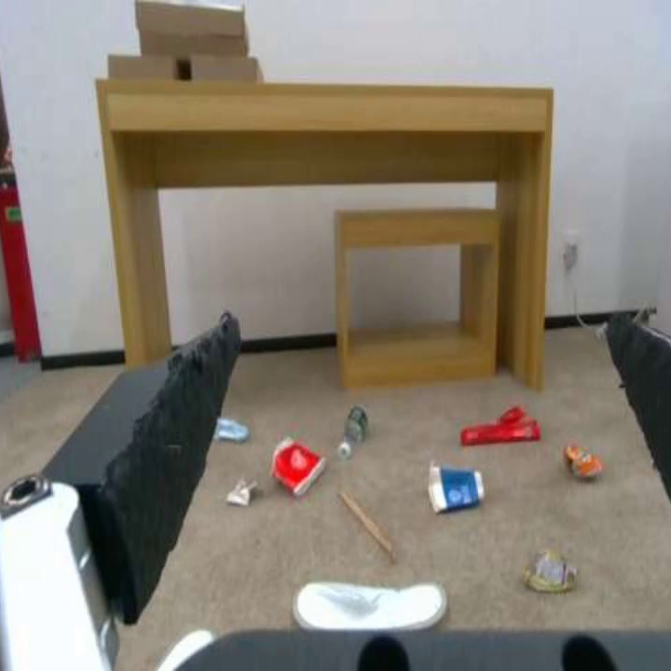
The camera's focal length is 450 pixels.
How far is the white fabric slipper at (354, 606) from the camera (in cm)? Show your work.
Actual size ≈ 25.6 cm
Endpoints: (294, 606), (445, 607)
Size in the image = √((445 − 294)² + (607 − 606)²) = 151 px
Depth = focal length × actual size / size in the image = 450 × 25.6 / 151 = 76.3 cm
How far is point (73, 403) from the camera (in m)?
1.554
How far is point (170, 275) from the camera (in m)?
1.903
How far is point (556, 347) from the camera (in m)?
2.017
